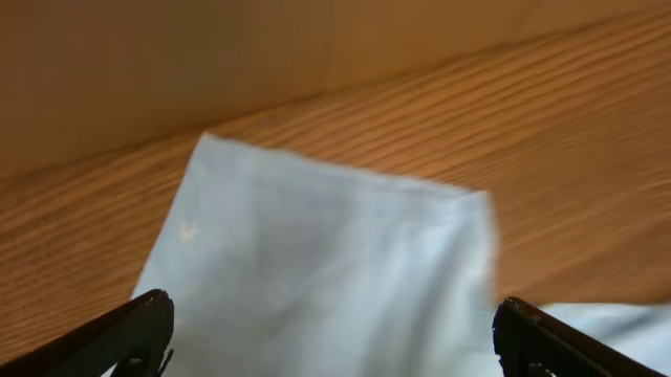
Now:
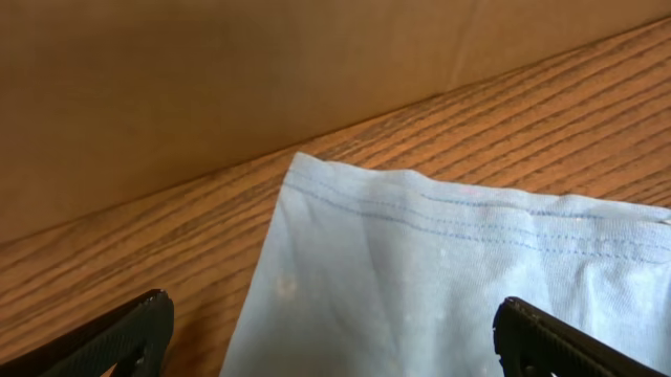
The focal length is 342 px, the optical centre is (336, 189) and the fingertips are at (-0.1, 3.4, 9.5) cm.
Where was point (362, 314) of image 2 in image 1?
[243, 253]
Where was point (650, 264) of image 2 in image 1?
[439, 225]
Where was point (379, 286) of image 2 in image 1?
[258, 234]
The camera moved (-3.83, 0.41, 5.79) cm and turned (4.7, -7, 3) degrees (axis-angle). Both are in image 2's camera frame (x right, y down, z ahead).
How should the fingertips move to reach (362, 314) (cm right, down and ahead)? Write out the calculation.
Same point in image 1: (243, 253)
Lens distortion: small
Corrected for the turn = (243, 253) rotated by (-4.7, 7, -3) degrees = (289, 284)
Shift in x = 289 - 362 = -73 px
Pixels from centre = 289 - 336 = -47 px
Depth = (focal length · move right - pixels from centre · move ahead) / shift = (342 · (-3.83) - (-47) · 5.79) / (-73) = (-1309.86 - (-272.13)) / (-73) = -1037.73 / (-73) = 14.2 cm
Right of the camera = (x - centre x) · depth / focal length = (362 - 336) · 14.2 / 342 = 1.1 cm
Down from the camera = (y - centre y) · depth / focal length = (314 - 189) · 14.2 / 342 = 5.2 cm
Offset = (right, down, depth) - fingertips = (1.1, 5.2, 14.2) - (-0.1, 3.4, 9.5) = (1.2, 1.8, 4.7) cm
Would the fingertips close on that exact spot? no
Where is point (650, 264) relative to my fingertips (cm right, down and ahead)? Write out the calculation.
Same point in image 1: (439, 225)
Lens distortion: small
Corrected for the turn = (439, 225) rotated by (-4.7, 7, -3) degrees = (491, 249)
Shift in x = 491 - 650 = -159 px
Pixels from centre = 491 - 336 = 155 px
Depth = (focal length · move right - pixels from centre · move ahead) / shift = (342 · (-3.83) - 155 · 5.79) / (-159) = (-1309.86 - 897.45) / (-159) = -2207.31 / (-159) = 13.9 cm
Right of the camera = (x - centre x) · depth / focal length = (650 - 336) · 13.9 / 342 = 12.8 cm
Down from the camera = (y - centre y) · depth / focal length = (264 - 189) · 13.9 / 342 = 3.0 cm
Offset = (right, down, depth) - fingertips = (12.8, 3.0, 13.9) - (-0.1, 3.4, 9.5) = (12.9, -0.4, 4.4) cm
Would the fingertips close on that exact spot? no
